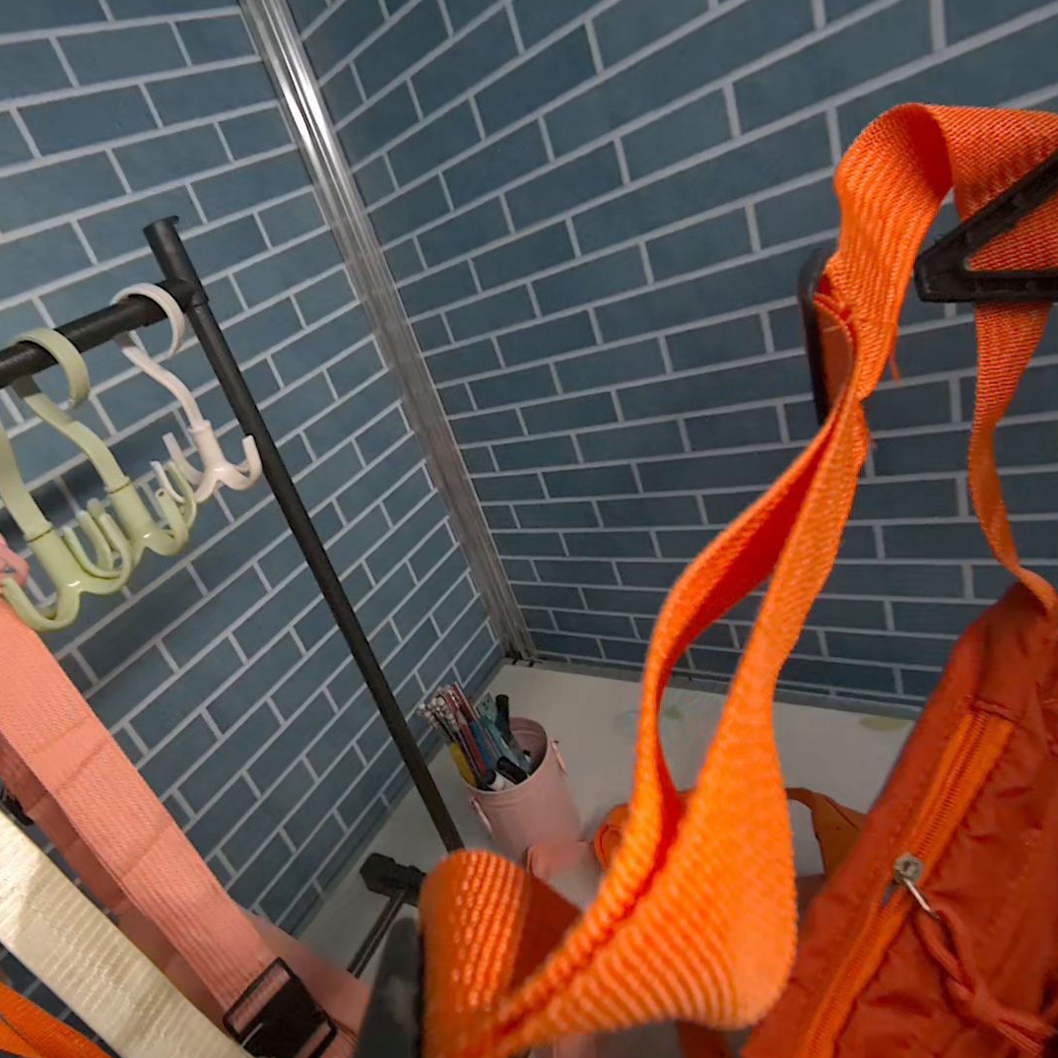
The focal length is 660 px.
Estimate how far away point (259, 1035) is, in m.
0.373
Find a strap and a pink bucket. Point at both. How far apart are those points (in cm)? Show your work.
Strap: pixel (495, 932), depth ~ 8.5 cm
Pink bucket: pixel (527, 813), depth ~ 60.0 cm
Difference in the image plane ~ 19.5 cm
Depth difference = 60.0 - 8.5 = 51.5 cm
Distance = sqrt(difference in the image plane**2 + depth difference**2) = sqrt(19.5**2 + 51.5**2) = 55.1 cm
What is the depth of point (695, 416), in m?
0.659
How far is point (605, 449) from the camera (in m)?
0.745
